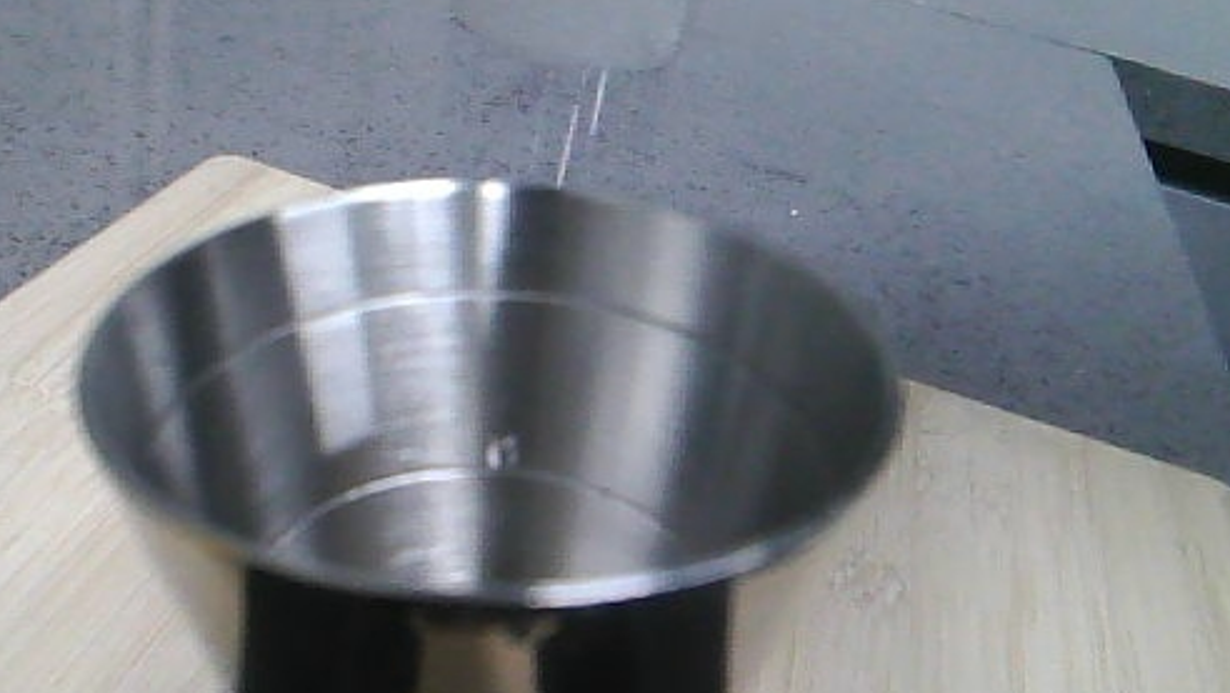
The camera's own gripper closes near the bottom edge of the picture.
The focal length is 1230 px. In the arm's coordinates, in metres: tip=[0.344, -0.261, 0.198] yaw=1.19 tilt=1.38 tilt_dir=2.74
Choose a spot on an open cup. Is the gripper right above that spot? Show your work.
Open cup: pixel (493, 416)
Spot straight below the gripper: (467, 690)
Offset right in the image ≈ -0.001 m
Offset up in the image ≈ 0.014 m
Image right, in the arm's axes = (cos(yaw), sin(yaw)) = (cos(1.19), sin(1.19)) = (0.372, 0.928)
Image up, in the arm's axes = (-sin(yaw), cos(yaw)) = (-0.928, 0.372)
Move = offset right × image right + offset up × image up = -0.001 × (0.372, 0.928) + 0.014 × (-0.928, 0.372) = (-0.013, 0.004) m
Goal = tip + move = (0.344, -0.261) + (-0.013, 0.004) = (0.331, -0.257) m
Length of the move = √((-0.013)² + 0.004²) = 0.014 m
Lined up (within 0.02 m)? 0.014 < 0.02, so yes
